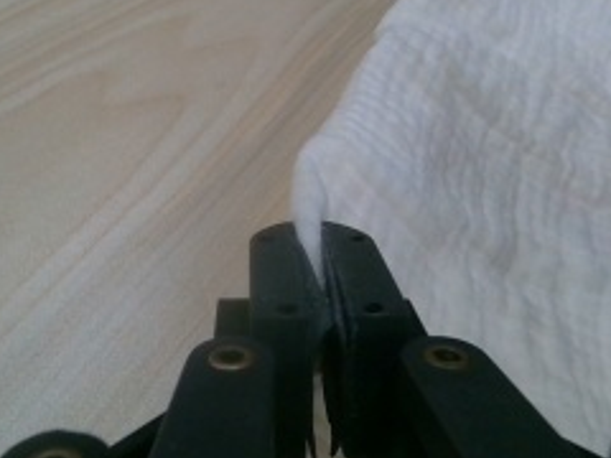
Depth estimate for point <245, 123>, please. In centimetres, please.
16.4 cm

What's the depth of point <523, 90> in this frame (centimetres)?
21.5 cm

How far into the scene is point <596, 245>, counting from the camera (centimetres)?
18.5 cm

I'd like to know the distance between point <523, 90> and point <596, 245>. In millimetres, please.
66 mm

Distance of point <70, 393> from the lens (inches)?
4.2 in

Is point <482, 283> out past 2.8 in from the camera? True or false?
True

